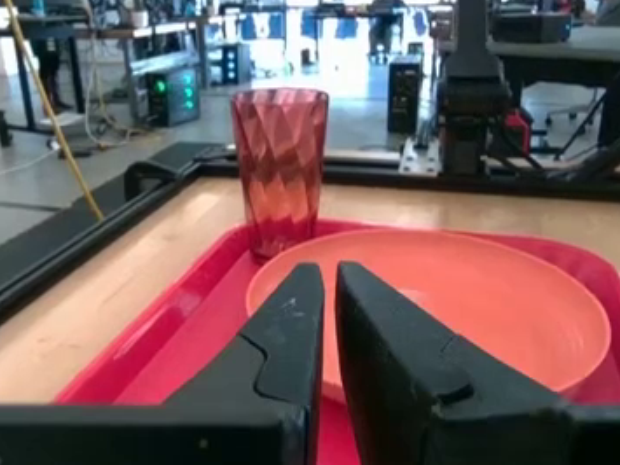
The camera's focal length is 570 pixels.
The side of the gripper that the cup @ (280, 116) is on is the left.
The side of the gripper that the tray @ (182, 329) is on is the left.
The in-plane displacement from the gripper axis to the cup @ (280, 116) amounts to 1.3 centimeters left and 4.6 centimeters down.
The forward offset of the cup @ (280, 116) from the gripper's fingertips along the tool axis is 38.0 centimeters.
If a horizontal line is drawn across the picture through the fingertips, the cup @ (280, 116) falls above it.
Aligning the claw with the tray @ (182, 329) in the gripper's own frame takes 8.9 centimeters left and 19.2 centimeters down.
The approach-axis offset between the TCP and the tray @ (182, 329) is 28.0 centimeters.
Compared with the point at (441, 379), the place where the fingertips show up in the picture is higher.
